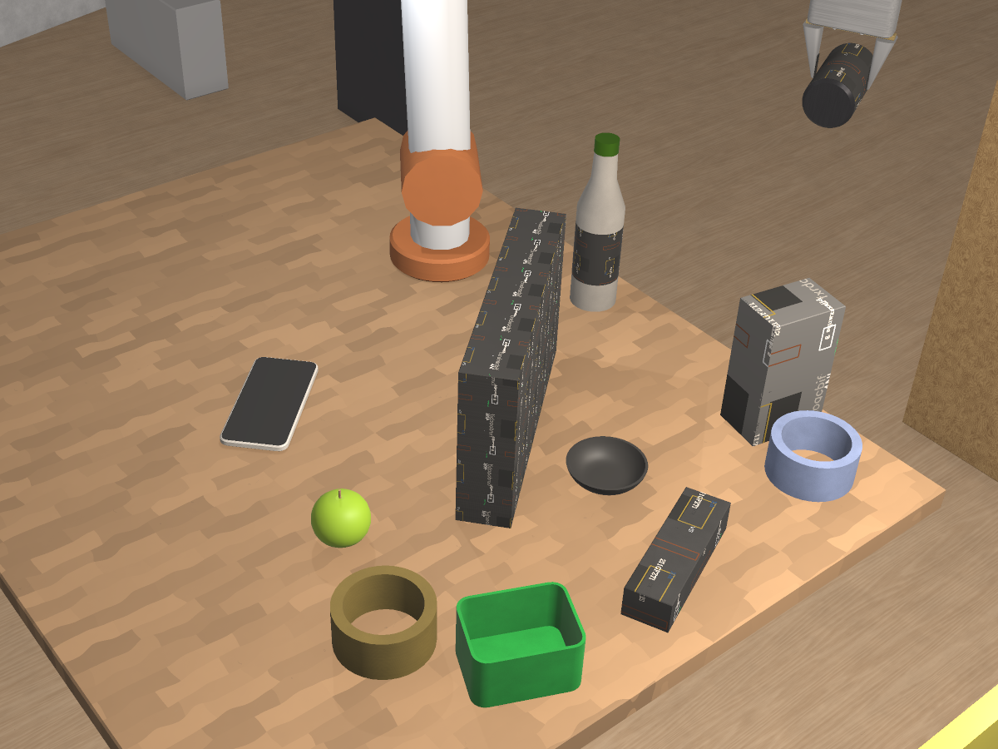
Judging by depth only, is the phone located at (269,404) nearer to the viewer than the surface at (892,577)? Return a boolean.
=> true
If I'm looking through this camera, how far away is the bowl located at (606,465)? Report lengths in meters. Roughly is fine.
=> 1.5
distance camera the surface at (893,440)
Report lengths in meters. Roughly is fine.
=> 2.8
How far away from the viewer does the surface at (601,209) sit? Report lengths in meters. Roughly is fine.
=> 1.6
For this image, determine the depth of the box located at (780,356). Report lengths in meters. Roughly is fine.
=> 1.4
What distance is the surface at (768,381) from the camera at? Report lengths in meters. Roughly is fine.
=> 1.5
